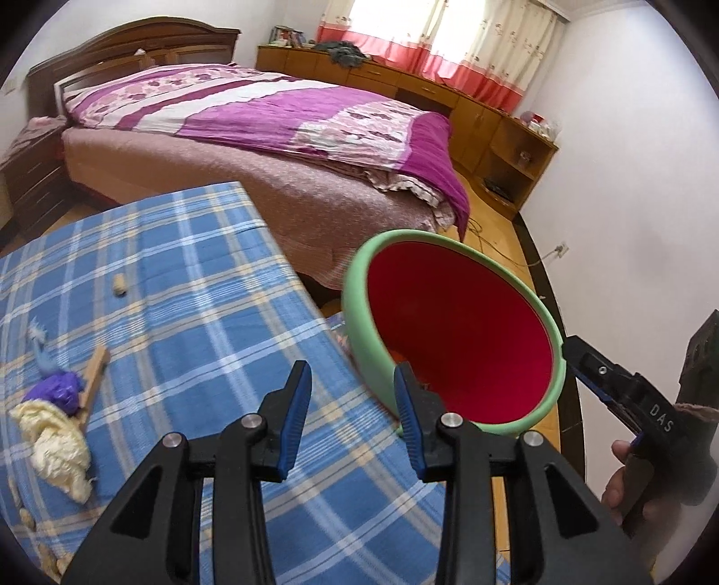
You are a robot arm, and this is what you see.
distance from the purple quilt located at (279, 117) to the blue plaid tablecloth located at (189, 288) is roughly 68.0cm
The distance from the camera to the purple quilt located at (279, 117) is 65.5cm.
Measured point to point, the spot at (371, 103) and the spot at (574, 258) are 143.0cm apart.
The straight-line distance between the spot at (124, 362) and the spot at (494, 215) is 241.0cm.
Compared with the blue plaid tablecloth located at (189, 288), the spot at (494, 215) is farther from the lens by 181.1cm.
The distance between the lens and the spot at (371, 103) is 127.5cm.
